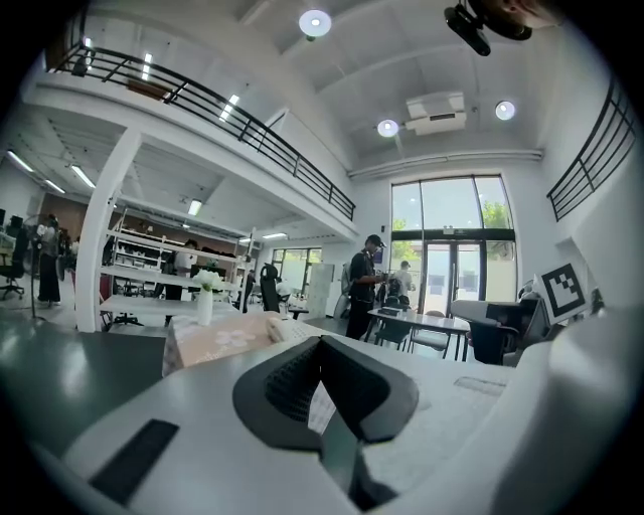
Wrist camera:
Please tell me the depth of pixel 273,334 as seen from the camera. ~62 centimetres
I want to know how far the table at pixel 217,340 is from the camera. ~51 centimetres
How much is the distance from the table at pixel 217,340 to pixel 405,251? ~462 centimetres
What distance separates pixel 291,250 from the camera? ~634 centimetres
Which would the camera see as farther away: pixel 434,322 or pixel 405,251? pixel 405,251
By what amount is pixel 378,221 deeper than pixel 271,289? ~288 centimetres
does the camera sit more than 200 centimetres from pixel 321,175 yes
